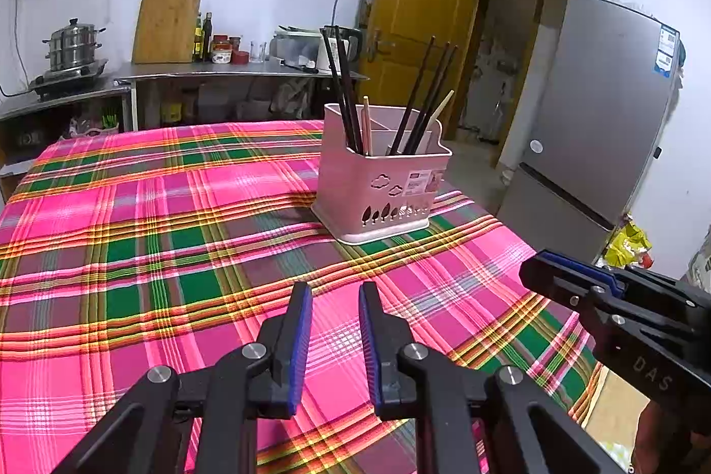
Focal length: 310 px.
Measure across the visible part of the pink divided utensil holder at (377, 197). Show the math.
Physical size ~ 15.5 cm
Edges: (319, 168), (439, 184)
Size in pixels = sqrt((439 - 319)**2 + (184 - 168)**2) = 121 px
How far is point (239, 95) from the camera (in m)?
1.575
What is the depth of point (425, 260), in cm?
36.1
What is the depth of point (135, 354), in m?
0.193
